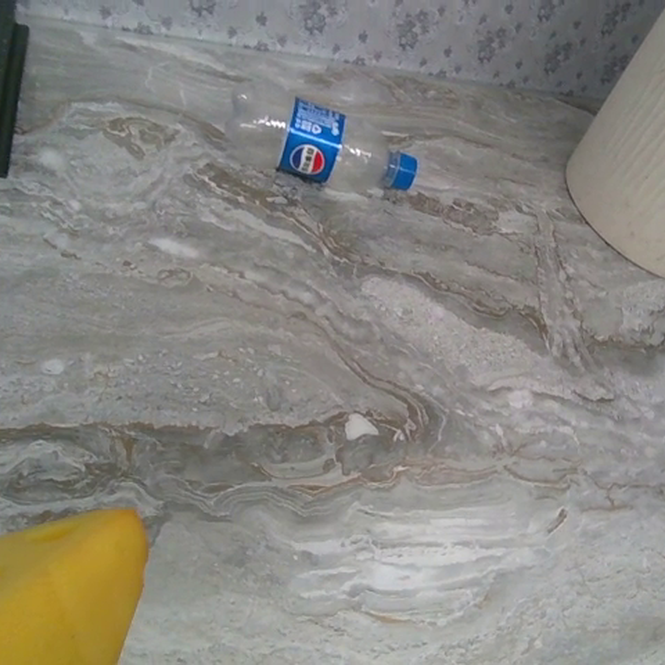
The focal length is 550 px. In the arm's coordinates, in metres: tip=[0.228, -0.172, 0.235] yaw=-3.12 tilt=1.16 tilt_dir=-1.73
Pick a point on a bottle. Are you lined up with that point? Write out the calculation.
Bottle: pixel (281, 130)
Where the gripper would land if lowered straight down: below the picture
Error right in the picture ≈ -0.043 m
Error up in the picture ≈ 0.354 m
Picture right, in the arm's axes = (cos(yaw), sin(yaw)) = (cos(-3.12), sin(-3.12)) = (-1.000, -0.022)
Picture up, in the arm's axes = (-sin(yaw), cos(yaw)) = (0.022, -1.000)
Move = error right * picture right + error up * picture up = -0.043 * (-1.000, -0.022) + 0.354 * (0.022, -1.000) = (0.051, -0.353) m
Goal = tip + move = (0.228, -0.172) + (0.051, -0.353) = (0.279, -0.525) m
Distance to move = sqrt(0.051^2 + (-0.353)^2) = 0.357 m
Lined up (within 0.02 m)? 0.357 >= 0.02, so no
